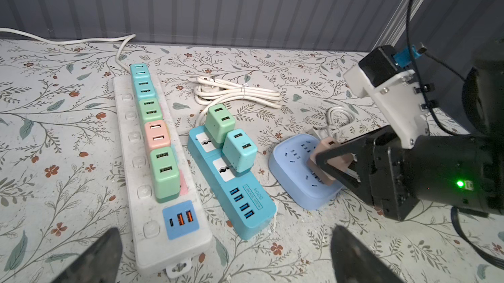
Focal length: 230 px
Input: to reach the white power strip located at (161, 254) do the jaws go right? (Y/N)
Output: N
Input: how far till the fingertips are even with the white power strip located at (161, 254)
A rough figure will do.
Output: 3 inches
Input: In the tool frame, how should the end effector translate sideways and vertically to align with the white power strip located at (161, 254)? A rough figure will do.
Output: left: 2 inches; down: 5 inches
